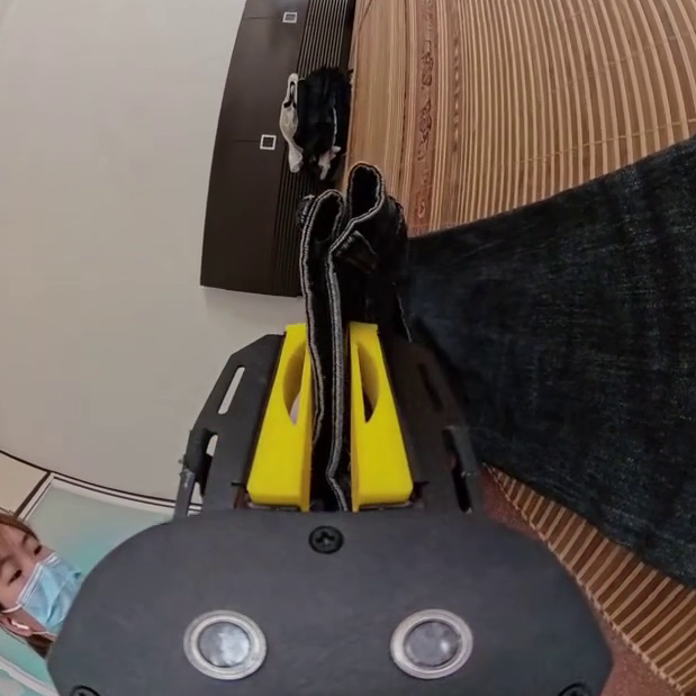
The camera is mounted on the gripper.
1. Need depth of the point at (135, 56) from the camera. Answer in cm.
106.1cm
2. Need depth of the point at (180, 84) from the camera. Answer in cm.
122.0cm
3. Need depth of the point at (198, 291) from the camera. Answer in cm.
174.4cm
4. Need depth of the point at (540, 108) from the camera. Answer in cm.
21.7cm
